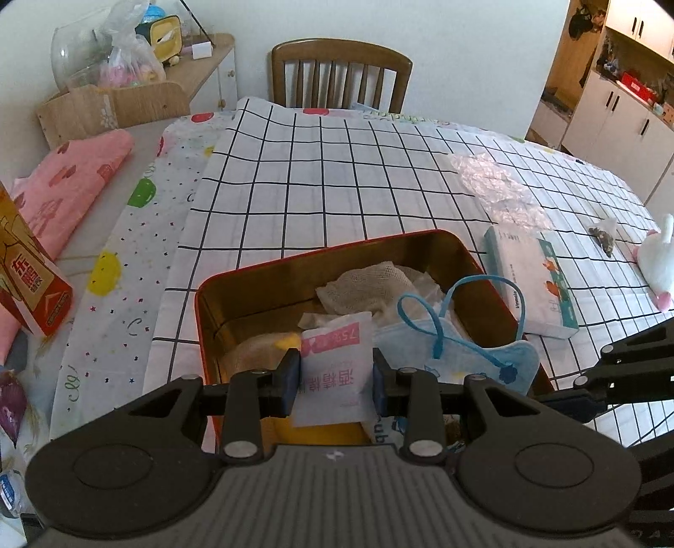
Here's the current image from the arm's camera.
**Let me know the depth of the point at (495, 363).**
Around 0.155 m.

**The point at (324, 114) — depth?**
Around 0.456 m.

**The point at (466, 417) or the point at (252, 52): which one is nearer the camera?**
The point at (466, 417).

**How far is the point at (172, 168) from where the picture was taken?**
Around 0.345 m.

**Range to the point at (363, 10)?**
Around 0.762 m.

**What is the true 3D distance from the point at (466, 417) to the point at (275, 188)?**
Around 0.301 m.

